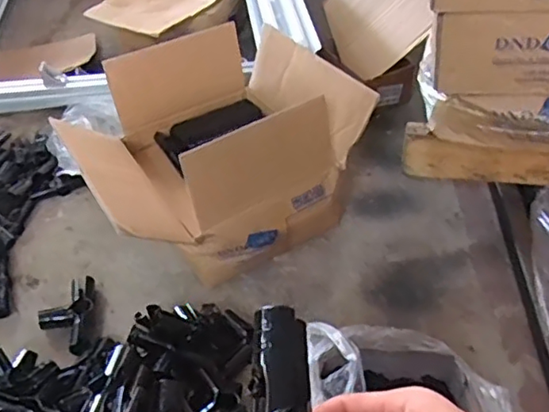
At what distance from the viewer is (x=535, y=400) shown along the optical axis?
2.742ft

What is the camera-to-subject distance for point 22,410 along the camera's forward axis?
703 millimetres

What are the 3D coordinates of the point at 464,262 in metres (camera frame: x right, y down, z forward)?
(0.336, 0.100, 1.037)

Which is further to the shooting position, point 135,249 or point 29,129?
point 29,129

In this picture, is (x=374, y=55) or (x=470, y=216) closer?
(x=470, y=216)

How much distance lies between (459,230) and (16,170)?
2.872ft

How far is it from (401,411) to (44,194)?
1026mm

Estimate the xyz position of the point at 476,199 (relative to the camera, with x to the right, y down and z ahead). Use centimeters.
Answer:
(39.5, -1.3, 114.7)

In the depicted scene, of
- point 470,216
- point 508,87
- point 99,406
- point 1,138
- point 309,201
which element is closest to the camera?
point 99,406

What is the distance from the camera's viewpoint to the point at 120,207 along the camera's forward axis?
85.3 cm

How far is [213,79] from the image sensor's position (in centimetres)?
117.4

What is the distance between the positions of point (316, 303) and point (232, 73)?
1.638ft

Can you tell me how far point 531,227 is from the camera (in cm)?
99.5

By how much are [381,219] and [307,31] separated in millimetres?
449

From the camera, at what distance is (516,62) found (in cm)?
88.0

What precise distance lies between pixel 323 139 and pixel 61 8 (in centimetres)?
117.3

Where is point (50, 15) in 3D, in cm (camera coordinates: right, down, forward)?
(-67.1, -57.1, 175.5)

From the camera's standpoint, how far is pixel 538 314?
0.90 metres

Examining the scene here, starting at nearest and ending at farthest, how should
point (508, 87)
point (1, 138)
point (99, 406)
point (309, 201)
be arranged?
point (99, 406)
point (508, 87)
point (309, 201)
point (1, 138)

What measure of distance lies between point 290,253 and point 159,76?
0.42m

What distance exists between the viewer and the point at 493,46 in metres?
0.88

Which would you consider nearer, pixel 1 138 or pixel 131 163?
pixel 131 163

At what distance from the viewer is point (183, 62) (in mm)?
1133
